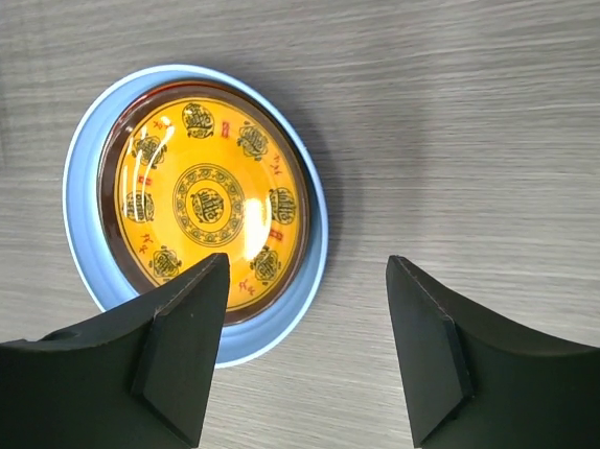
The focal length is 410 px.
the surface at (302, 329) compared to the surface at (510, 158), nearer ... surface at (510, 158)
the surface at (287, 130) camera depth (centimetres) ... 22.5
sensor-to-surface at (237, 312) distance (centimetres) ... 26.4
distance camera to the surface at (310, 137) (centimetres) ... 25.0
